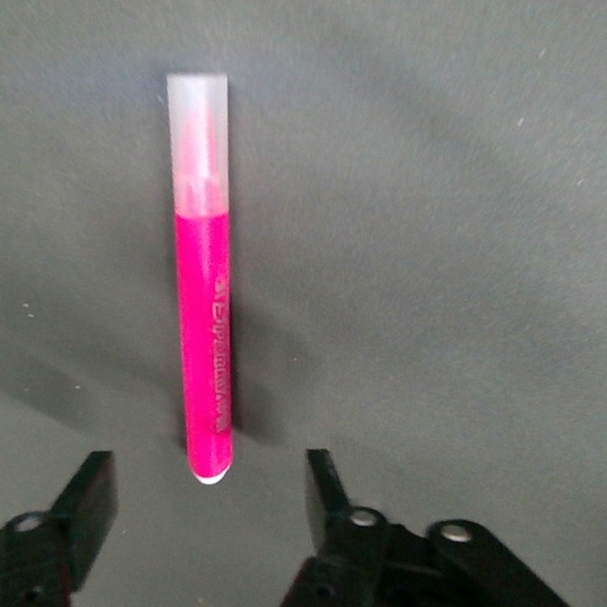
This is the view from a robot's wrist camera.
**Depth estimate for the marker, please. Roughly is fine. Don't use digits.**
Five inches.

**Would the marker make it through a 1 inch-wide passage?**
Yes.

